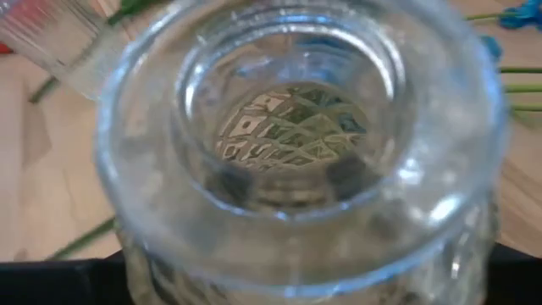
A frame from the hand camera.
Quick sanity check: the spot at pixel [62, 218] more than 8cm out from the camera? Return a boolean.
True

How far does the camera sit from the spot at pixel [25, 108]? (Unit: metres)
About 0.251m from the camera.

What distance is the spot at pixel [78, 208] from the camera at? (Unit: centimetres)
It's about 19.3cm away.

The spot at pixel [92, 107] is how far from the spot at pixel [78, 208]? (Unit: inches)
Around 3.4in.

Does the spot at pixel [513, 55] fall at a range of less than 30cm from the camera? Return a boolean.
True

